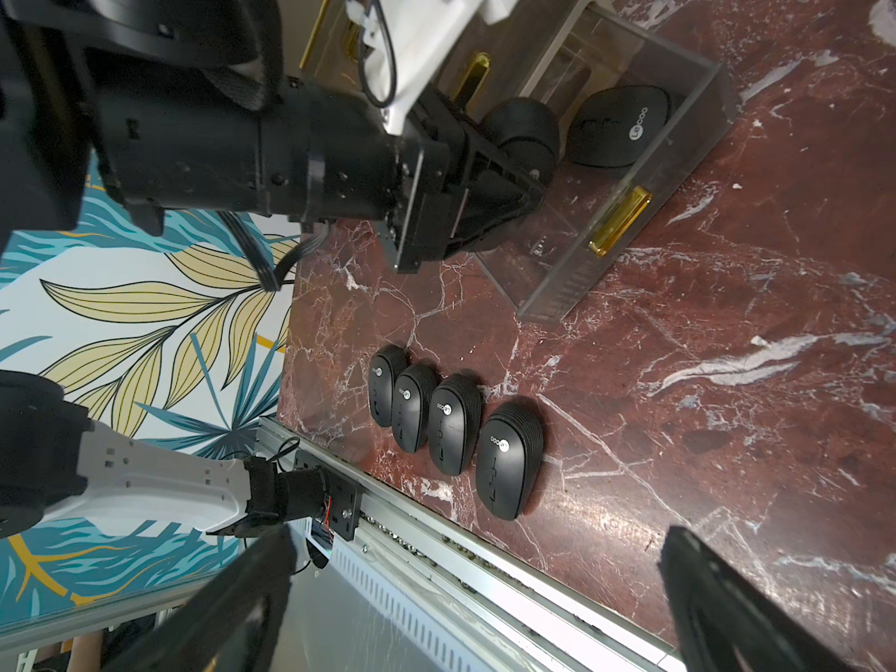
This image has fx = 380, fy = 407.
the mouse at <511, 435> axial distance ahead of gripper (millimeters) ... 193
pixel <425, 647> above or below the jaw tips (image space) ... below
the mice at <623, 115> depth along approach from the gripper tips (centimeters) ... 25.0
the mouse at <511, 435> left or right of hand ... right
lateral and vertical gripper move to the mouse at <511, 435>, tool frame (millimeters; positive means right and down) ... [30, 135]
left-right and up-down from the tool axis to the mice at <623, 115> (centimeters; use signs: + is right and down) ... [10.7, -9.6]
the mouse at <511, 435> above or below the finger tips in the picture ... above
